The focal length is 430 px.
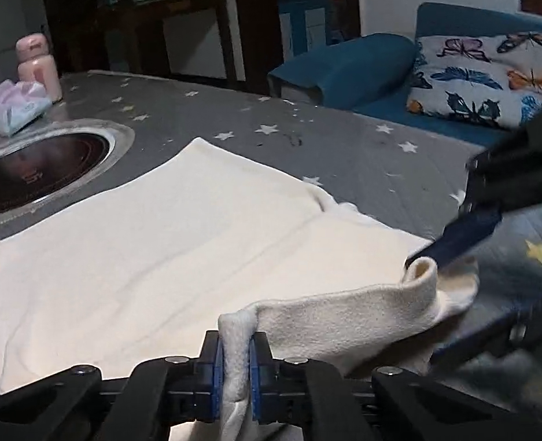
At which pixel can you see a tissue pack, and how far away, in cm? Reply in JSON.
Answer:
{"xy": [7, 111], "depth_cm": 61.5}

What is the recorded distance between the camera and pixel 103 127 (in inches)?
23.42

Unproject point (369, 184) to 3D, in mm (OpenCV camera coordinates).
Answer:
(88, -32, 376)

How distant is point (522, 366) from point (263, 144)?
0.351 m

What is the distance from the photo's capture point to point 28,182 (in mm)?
467

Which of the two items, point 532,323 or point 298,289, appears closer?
point 532,323

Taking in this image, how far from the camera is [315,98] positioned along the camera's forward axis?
4.301ft

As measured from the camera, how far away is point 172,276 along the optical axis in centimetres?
27.9

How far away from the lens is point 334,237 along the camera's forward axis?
27.7 centimetres

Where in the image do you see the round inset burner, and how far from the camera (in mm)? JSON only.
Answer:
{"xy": [24, 183], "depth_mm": 468}

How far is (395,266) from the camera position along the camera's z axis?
0.832 ft

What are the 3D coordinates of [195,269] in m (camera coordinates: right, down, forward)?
(-0.050, 0.033, 0.283)

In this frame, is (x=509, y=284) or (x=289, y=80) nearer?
(x=509, y=284)

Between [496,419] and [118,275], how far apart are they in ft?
0.865

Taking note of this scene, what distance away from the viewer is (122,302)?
259 mm

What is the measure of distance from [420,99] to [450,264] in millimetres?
1323

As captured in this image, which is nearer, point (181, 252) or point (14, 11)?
point (181, 252)

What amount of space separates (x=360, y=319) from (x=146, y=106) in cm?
57.9

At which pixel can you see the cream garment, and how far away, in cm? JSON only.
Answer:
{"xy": [140, 258], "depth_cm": 30.0}

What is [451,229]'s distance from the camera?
0.229 m

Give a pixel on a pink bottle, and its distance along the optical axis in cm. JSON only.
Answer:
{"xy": [36, 63], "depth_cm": 71.8}
